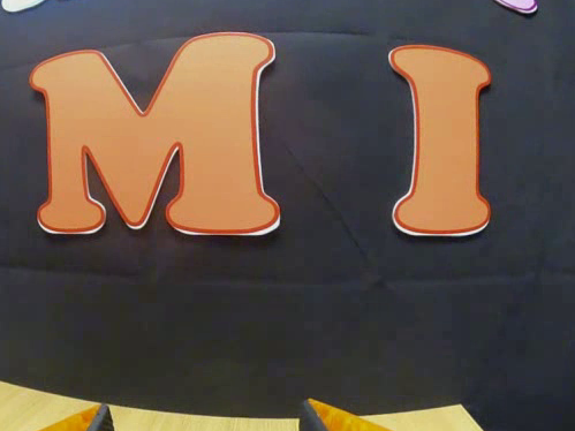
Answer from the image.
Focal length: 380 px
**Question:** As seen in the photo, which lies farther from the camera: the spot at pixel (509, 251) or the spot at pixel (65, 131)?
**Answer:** spot at pixel (509, 251)

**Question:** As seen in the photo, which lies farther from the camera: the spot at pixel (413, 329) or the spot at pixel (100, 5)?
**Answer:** spot at pixel (413, 329)

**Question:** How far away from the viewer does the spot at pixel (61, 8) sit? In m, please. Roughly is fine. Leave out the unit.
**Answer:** 0.38

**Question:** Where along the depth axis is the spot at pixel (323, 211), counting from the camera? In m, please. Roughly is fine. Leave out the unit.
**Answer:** 0.46

